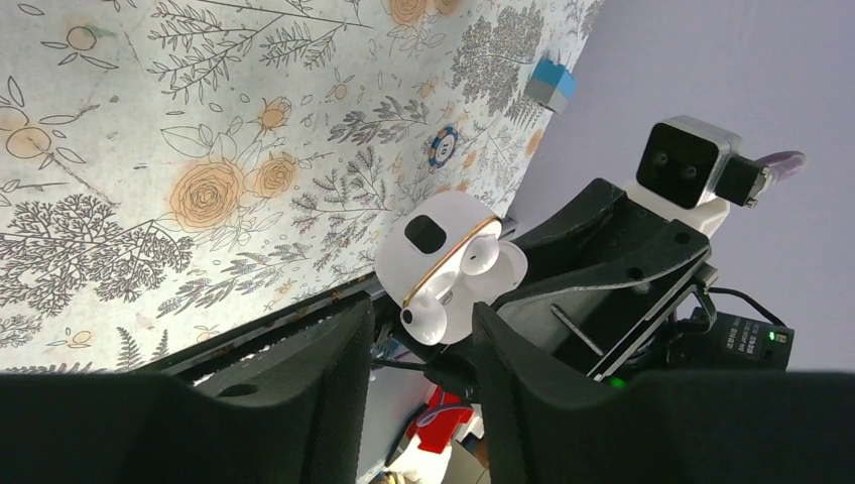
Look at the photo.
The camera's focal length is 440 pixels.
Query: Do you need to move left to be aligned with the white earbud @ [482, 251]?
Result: No
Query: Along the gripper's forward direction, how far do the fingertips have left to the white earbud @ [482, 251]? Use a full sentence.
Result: Measured along the approach axis, the fingertips are short of the white earbud @ [482, 251] by 0.027 m.
